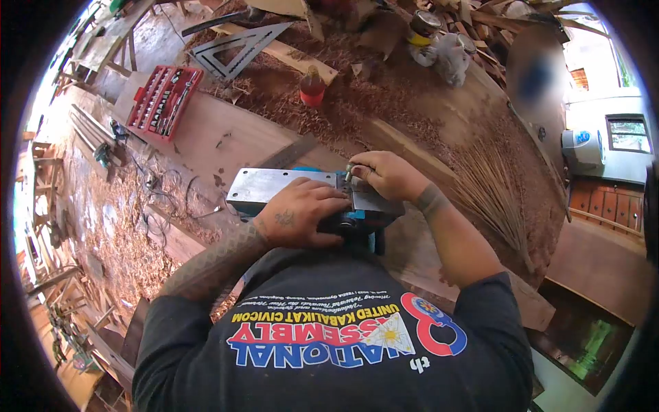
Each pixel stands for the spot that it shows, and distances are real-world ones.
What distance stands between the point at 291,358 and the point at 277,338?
28mm

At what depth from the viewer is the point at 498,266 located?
29.9cm

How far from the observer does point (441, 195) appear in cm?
35.9

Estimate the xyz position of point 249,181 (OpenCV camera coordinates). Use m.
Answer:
(-0.185, -0.063, 0.412)

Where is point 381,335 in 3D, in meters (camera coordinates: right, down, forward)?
(0.045, 0.129, 0.192)

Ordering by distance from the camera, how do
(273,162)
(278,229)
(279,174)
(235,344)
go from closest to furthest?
(235,344) → (278,229) → (279,174) → (273,162)

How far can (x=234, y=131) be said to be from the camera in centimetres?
49.4

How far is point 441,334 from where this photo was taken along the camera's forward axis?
0.615ft

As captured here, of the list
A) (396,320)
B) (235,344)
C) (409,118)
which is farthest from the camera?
(409,118)

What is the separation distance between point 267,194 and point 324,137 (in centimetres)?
30.8

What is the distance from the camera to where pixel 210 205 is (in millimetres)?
1353

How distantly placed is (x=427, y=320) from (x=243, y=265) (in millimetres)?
290

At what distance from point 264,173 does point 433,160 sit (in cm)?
55.7

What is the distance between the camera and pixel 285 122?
0.601 metres

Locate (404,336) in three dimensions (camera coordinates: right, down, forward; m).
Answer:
(0.070, 0.131, 0.188)

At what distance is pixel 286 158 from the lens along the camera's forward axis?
53.0cm

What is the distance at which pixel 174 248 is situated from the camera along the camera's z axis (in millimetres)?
1282

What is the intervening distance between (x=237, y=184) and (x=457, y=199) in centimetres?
70.6

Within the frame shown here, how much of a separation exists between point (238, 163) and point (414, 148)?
0.554 m

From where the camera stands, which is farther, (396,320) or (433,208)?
(433,208)

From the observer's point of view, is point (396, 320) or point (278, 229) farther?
point (278, 229)

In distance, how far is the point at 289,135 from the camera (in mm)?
524

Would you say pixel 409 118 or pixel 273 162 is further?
pixel 409 118
